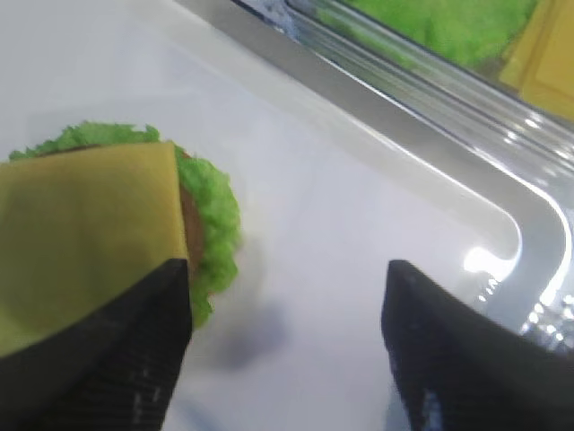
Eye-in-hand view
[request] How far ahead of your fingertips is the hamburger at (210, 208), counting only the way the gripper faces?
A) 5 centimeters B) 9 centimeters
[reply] B
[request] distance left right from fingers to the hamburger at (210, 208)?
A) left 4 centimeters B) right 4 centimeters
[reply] A
